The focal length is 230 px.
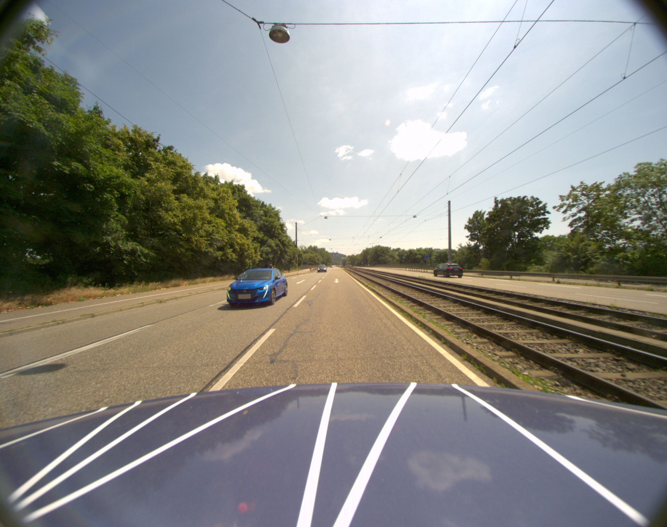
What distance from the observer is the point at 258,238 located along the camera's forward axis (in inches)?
1319

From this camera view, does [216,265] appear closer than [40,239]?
No

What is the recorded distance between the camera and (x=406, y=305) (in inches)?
355

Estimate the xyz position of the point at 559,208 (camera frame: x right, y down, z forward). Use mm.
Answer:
(25723, -6635, 26870)

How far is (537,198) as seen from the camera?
2931cm

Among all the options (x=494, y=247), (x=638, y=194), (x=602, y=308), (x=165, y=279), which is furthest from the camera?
(x=494, y=247)

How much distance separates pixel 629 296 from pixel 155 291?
26.5m

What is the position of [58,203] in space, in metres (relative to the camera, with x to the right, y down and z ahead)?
(-11.29, -2.54, 9.56)

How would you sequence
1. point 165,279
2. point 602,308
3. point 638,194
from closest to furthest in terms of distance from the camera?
point 602,308 → point 165,279 → point 638,194

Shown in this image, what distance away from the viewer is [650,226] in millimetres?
17513

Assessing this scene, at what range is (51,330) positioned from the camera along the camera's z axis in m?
6.79

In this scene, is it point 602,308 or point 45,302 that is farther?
point 45,302

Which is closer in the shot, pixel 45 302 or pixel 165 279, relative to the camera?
pixel 45 302

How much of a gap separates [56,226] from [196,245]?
8.78 meters

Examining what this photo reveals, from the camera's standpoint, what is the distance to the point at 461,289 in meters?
14.2

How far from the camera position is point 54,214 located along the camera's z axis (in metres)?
9.40

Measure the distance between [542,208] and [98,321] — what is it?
40.5m

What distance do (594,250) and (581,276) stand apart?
6881 mm

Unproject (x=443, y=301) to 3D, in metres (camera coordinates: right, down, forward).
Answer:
(4.52, 1.49, 9.74)

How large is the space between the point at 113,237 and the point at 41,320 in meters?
7.78

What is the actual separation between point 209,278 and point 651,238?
37.2 meters

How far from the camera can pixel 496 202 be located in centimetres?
3224

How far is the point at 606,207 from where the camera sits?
20.7m
